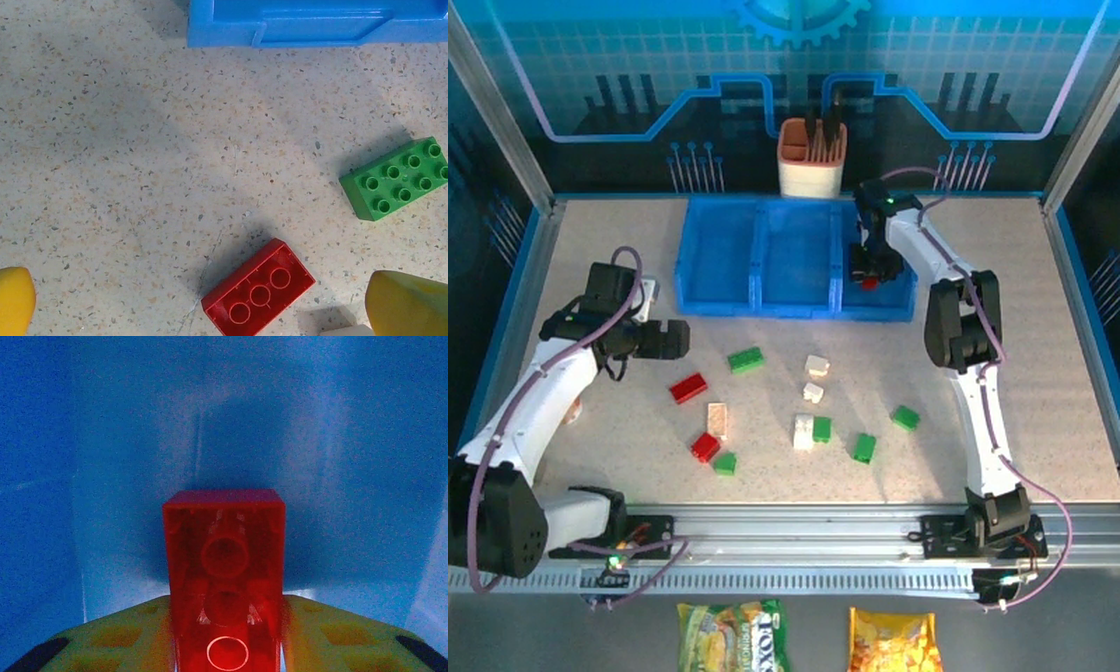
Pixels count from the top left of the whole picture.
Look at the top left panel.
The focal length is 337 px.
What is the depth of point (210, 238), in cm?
22.3
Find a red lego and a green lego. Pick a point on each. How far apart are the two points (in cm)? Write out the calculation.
Red lego: pixel (258, 294), depth ≈ 20.5 cm
Green lego: pixel (396, 178), depth ≈ 21.0 cm
Offset across the image ≈ 11.3 cm
Depth offset = 21.0 - 20.5 = 0.5 cm
Straight-line distance = sqrt(offset across the image^2 + depth offset^2) = sqrt(11.3^2 + 0.5^2) = 11.3 cm
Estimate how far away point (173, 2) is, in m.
0.231
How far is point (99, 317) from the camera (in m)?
0.214
